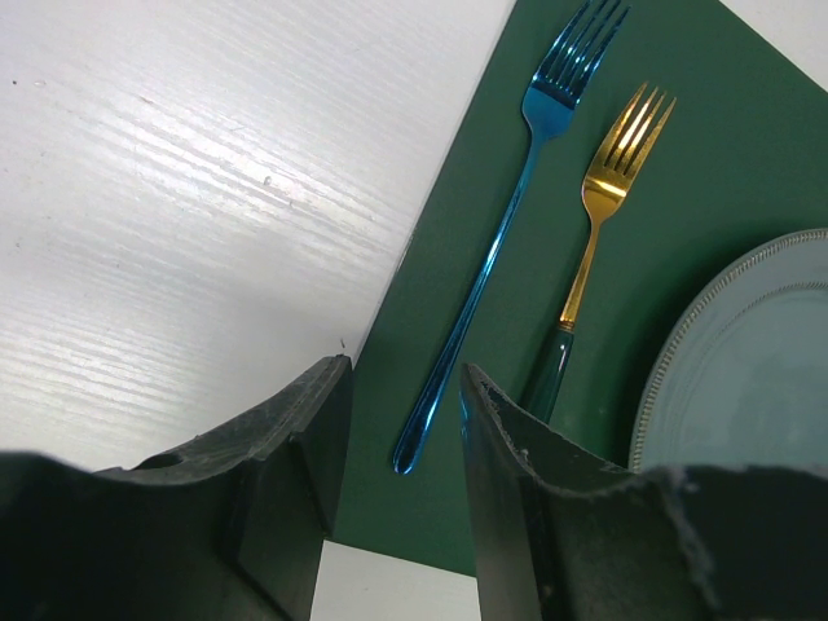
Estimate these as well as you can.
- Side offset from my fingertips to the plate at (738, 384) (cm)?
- right: 17.1 cm
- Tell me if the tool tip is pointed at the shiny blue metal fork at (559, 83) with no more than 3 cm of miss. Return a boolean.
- false
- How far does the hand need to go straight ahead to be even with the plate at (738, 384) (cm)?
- 5.8 cm
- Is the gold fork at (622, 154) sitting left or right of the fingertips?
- right
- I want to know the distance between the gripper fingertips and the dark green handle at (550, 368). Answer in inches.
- 4.0 in
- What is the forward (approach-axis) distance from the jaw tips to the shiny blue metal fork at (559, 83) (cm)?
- 13.1 cm
